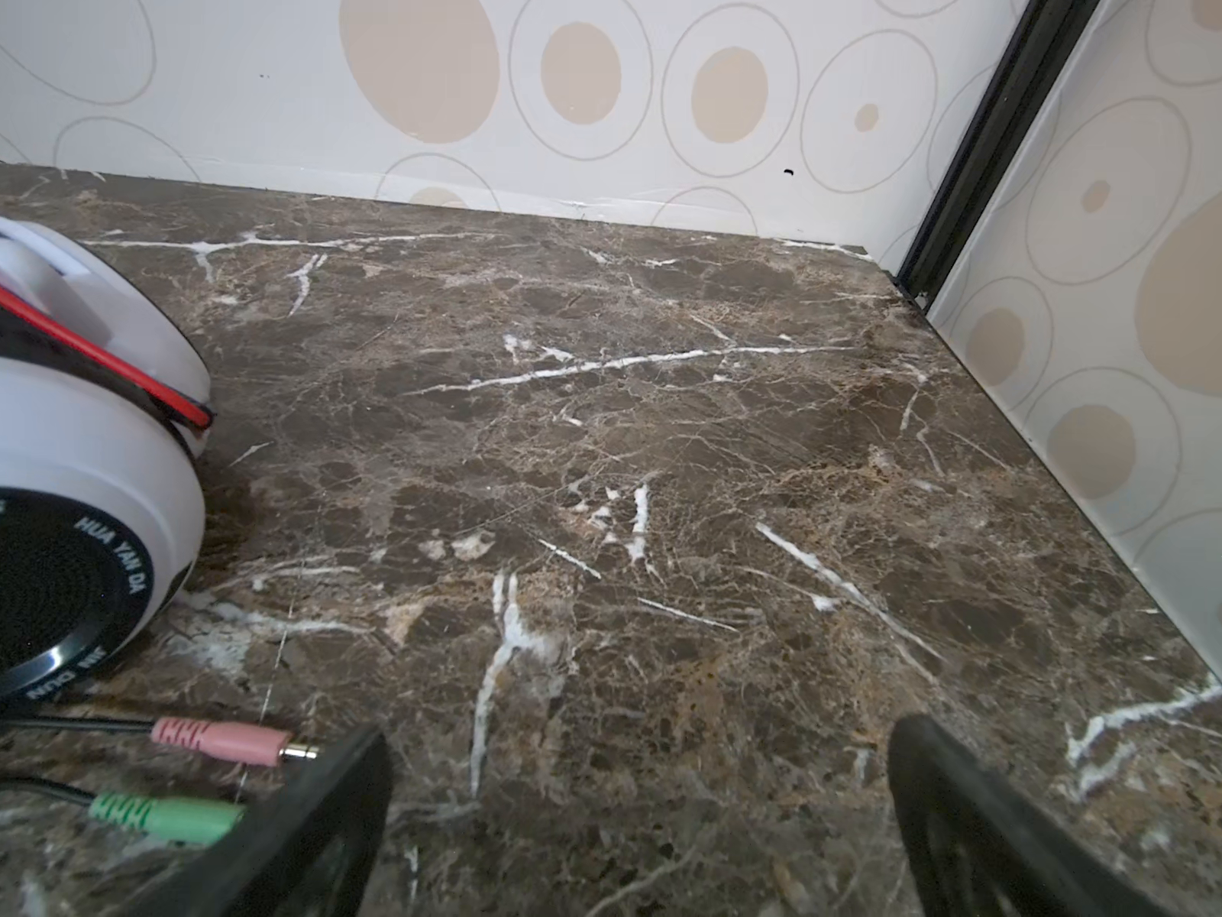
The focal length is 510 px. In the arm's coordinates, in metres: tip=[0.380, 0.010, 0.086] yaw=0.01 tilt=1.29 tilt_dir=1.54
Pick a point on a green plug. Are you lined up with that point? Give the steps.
Green plug: at (186, 819)
Going straight down, the gripper lands at: (605, 850)
Offset right in the image ≈ -0.114 m
Offset up in the image ≈ 0.005 m
Image right, in the arm's axes = (cos(yaw), sin(yaw)) = (cos(0.01), sin(0.01)) = (1.000, 0.010)
Image up, in the arm's axes = (-sin(yaw), cos(yaw)) = (-0.010, 1.000)
Move = offset right * image right + offset up * image up = -0.114 * (1.000, 0.010) + 0.005 * (-0.010, 1.000) = (-0.114, 0.004) m
Target = tip + move = (0.380, 0.010) + (-0.114, 0.004) = (0.266, 0.014) m
Length of the move = sqrt((-0.114)^2 + 0.004^2) = 0.114 m
Lined up (within 0.02 m)? 0.114 >= 0.02, so no
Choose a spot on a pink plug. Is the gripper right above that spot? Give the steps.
Pink plug: at (242, 743)
Going straight down, the gripper lands at: (605, 850)
Offset right in the image ≈ -0.108 m
Offset up in the image ≈ 0.023 m
Image right, in the arm's axes = (cos(yaw), sin(yaw)) = (cos(0.01), sin(0.01)) = (1.000, 0.010)
Image up, in the arm's axes = (-sin(yaw), cos(yaw)) = (-0.010, 1.000)
Move = offset right * image right + offset up * image up = -0.108 * (1.000, 0.010) + 0.023 * (-0.010, 1.000) = (-0.108, 0.022) m
Target = tip + move = (0.380, 0.010) + (-0.108, 0.022) = (0.272, 0.032) m
Length of the move = sqrt((-0.108)^2 + 0.022^2) = 0.110 m
Lined up (within 0.02 m)? 0.110 >= 0.02, so no
